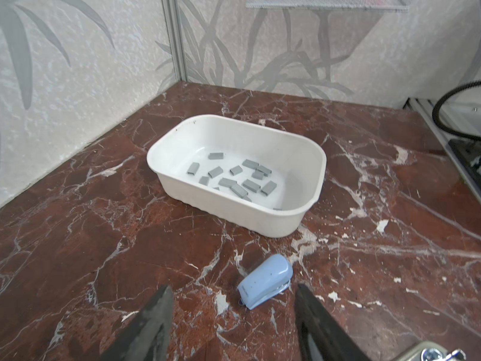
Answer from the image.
Does the white tub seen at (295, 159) sit on the left-hand side of the gripper in this picture? Yes or no?
=> no
Still short of the white tub after the jaws advance 0.1 m straight ahead? Yes or no?
=> yes
